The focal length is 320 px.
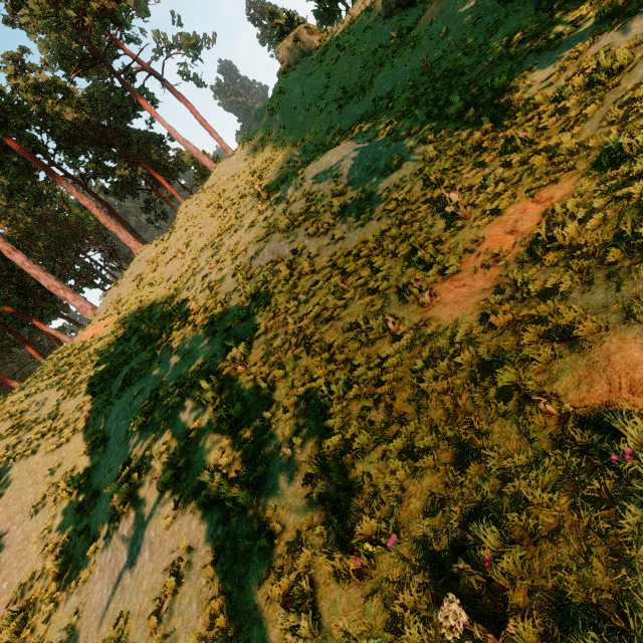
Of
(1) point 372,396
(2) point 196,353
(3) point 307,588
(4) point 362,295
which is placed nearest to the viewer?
(3) point 307,588

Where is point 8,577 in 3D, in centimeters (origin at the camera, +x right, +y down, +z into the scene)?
(-859, 701, 882)

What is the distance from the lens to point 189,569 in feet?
17.5

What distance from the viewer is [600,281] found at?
13.1 feet

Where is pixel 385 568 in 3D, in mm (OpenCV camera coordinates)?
(717, 2774, 3615)

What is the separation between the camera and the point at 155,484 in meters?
7.12

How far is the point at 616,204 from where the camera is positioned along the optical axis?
459cm

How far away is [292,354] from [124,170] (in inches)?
1454

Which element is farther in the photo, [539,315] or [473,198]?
[473,198]

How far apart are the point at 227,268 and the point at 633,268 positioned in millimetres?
13054

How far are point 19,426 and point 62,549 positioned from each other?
286 inches

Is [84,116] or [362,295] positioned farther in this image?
[84,116]

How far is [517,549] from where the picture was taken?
2771 mm

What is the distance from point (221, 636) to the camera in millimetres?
4168

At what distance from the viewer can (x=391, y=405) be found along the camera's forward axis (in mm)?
5094

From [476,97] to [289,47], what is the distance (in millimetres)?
22613

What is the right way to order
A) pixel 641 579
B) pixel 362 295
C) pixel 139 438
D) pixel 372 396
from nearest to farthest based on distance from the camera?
pixel 641 579
pixel 372 396
pixel 362 295
pixel 139 438

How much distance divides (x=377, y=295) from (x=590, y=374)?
4485mm

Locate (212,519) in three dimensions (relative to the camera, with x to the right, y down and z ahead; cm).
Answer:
(-191, 347, 563)

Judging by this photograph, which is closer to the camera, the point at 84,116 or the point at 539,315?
the point at 539,315

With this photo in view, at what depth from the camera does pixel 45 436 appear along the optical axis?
1223cm

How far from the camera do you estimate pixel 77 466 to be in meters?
10.7

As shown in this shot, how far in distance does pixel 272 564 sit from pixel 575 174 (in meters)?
8.05
